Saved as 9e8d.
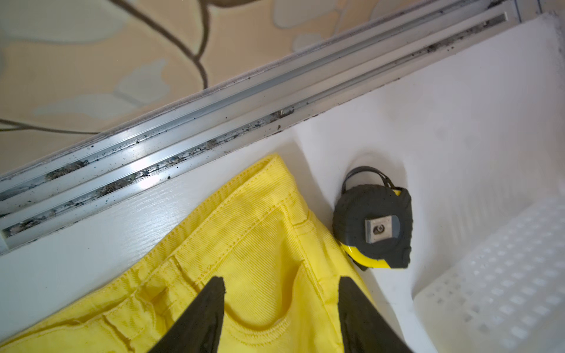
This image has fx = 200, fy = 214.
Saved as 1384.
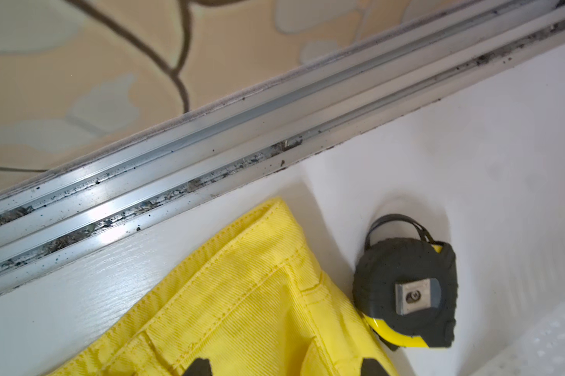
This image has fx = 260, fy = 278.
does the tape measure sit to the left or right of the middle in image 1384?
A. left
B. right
B.
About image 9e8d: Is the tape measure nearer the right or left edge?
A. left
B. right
B.
